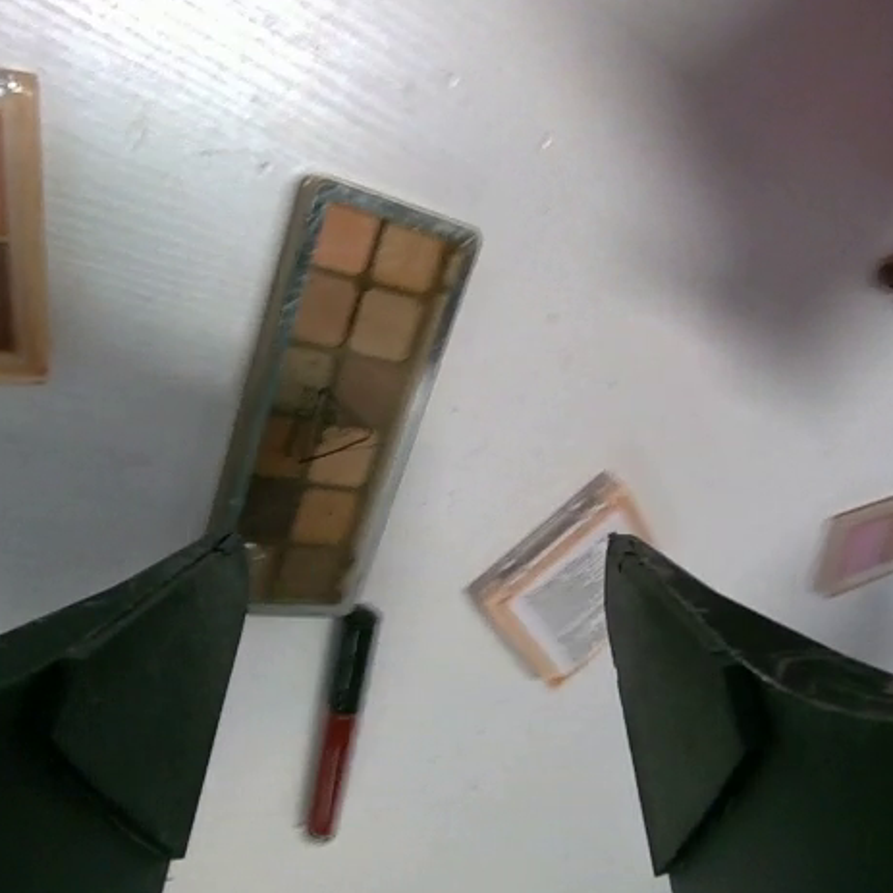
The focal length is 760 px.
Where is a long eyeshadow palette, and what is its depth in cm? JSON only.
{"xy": [373, 274], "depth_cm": 20.9}
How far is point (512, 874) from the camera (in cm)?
38.6
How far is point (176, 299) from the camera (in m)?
0.19
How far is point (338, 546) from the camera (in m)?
0.24
